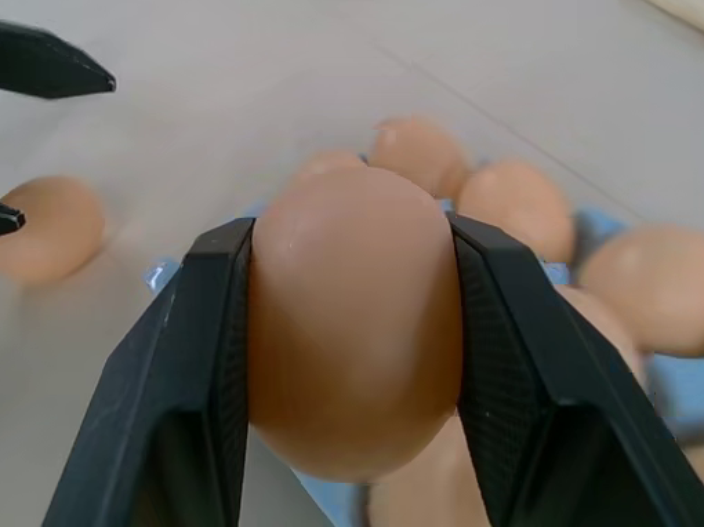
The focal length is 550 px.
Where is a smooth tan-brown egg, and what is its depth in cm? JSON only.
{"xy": [355, 337], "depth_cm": 7.5}
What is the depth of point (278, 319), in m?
0.078
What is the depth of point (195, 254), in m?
0.078
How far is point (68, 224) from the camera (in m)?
0.218
